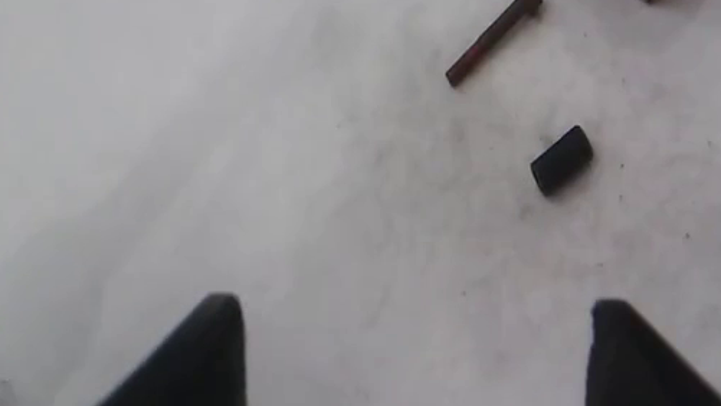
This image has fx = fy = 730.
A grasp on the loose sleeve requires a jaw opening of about 0.8 inches.
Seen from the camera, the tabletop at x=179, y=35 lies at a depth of 18.1 inches.
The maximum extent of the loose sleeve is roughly 1.3 inches.
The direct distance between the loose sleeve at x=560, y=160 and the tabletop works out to 10.1 inches.
